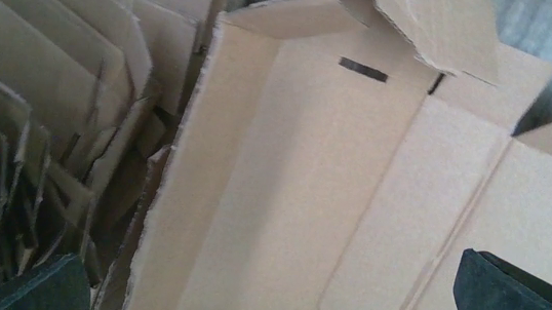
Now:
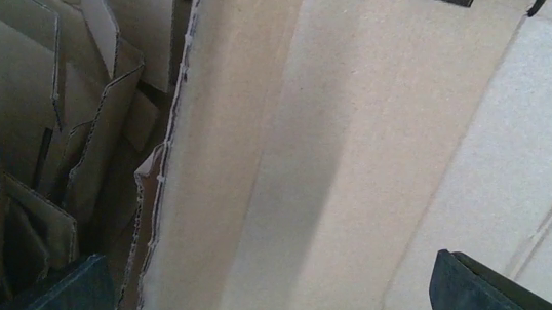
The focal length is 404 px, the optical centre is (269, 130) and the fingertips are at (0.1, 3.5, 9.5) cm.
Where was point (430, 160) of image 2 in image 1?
[358, 188]
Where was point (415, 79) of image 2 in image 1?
[346, 125]
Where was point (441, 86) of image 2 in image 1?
[366, 133]
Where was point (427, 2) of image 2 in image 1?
[355, 75]
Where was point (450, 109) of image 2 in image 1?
[373, 151]
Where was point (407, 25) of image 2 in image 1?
[342, 87]
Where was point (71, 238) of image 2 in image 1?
[89, 210]
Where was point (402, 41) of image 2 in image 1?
[338, 97]
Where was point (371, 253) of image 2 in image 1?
[310, 258]
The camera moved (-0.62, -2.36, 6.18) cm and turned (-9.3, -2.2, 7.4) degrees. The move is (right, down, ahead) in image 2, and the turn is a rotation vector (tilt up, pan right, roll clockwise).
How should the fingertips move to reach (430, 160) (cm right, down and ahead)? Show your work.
In image 1: (358, 188)
Lens distortion: small
Without the rotation = (358, 188) rotated by (9.3, 2.2, -7.4) degrees = (376, 109)
Disparity in x = 376 - 430 = -54 px
Pixels from centre = 376 - 269 = 107 px
Depth = (focal length * move right - pixels from centre * move ahead) / disparity = (404 * (-0.62) - 107 * 6.18) / (-54) = (-250.48 - 661.26) / (-54) = -911.74 / (-54) = 16.9 cm
Right of the camera = (x - centre x) * depth / focal length = (430 - 269) * 16.9 / 404 = 6.7 cm
Down from the camera = (y - centre y) * depth / focal length = (160 - 130) * 16.9 / 404 = 1.3 cm
From the fingertips = (right, down, depth) - fingertips = (6.7, 1.3, 16.9) - (0.1, 3.5, 9.5) = (6.6, -2.2, 7.4) cm
Would the fingertips close on that exact spot? no
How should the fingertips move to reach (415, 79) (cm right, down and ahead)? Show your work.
In image 1: (346, 125)
Lens distortion: small
Without the rotation = (346, 125) rotated by (9.3, 2.2, -7.4) degrees = (358, 47)
Disparity in x = 358 - 415 = -57 px
Pixels from centre = 358 - 269 = 89 px
Depth = (focal length * move right - pixels from centre * move ahead) / disparity = (404 * (-0.62) - 89 * 6.18) / (-57) = (-250.48 - 550.02) / (-57) = -800.5 / (-57) = 14.0 cm
Right of the camera = (x - centre x) * depth / focal length = (415 - 269) * 14.0 / 404 = 5.1 cm
Down from the camera = (y - centre y) * depth / focal length = (79 - 130) * 14.0 / 404 = -1.8 cm
From the fingertips = (right, down, depth) - fingertips = (5.1, -1.8, 14.0) - (0.1, 3.5, 9.5) = (5.0, -5.3, 4.5) cm
Would the fingertips close on that exact spot? no
